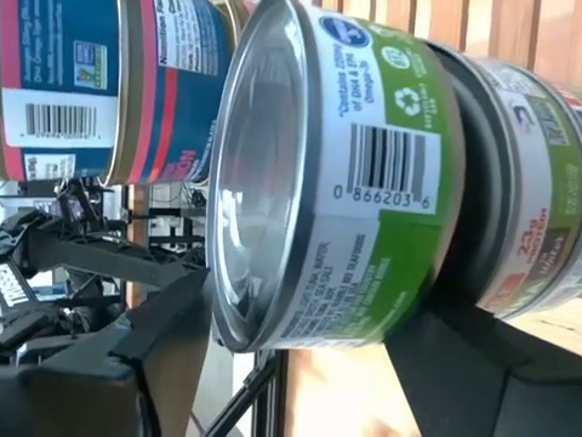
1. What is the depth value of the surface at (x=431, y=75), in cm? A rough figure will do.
8 cm or so.
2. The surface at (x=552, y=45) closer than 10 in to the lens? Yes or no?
yes
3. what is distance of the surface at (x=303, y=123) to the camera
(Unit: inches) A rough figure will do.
Looks like 3 in.
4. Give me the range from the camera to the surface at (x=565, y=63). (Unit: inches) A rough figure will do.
I'd estimate 5 in.
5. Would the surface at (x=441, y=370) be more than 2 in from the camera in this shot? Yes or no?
yes
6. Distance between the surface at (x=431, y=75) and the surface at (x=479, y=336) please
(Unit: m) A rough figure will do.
Best guess: 0.05 m.
